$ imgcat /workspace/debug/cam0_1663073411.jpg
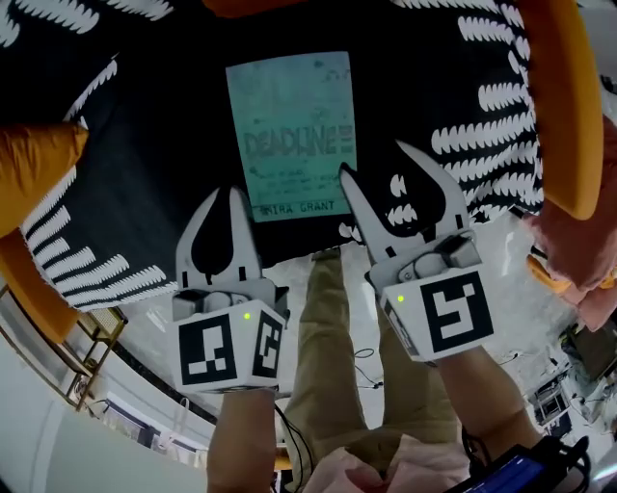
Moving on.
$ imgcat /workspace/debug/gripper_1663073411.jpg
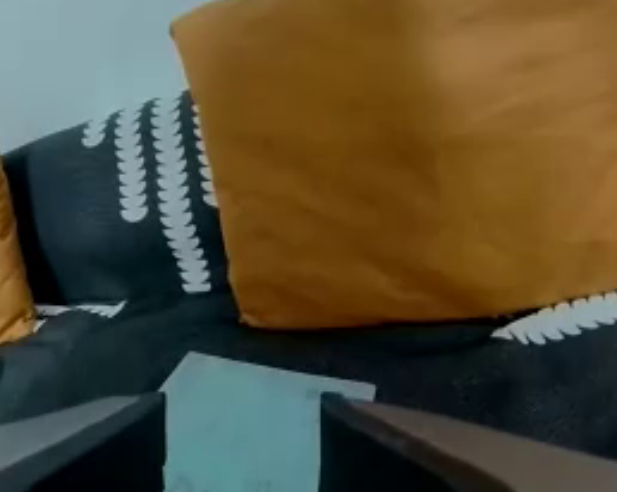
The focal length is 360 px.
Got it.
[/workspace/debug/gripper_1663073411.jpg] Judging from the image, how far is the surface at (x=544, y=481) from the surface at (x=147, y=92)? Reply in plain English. Estimated: 0.557 metres.
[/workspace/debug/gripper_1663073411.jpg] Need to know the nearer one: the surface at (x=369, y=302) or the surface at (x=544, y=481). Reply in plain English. Pretty sure it's the surface at (x=544, y=481).
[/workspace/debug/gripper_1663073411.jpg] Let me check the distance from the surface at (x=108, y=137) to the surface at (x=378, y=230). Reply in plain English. I'd say 0.397 metres.
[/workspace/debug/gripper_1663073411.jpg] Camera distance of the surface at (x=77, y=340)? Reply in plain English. Depth: 0.404 metres.
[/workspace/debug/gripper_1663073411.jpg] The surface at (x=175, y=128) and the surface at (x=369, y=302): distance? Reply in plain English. Straight line: 0.320 metres.
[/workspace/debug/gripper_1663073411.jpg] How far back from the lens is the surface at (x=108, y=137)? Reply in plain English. That's 0.448 metres.
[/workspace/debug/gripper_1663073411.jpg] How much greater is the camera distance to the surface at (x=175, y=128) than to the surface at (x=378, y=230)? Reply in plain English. My estimate is 0.128 metres.
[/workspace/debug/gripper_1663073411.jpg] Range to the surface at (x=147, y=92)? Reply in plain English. 0.460 metres from the camera.
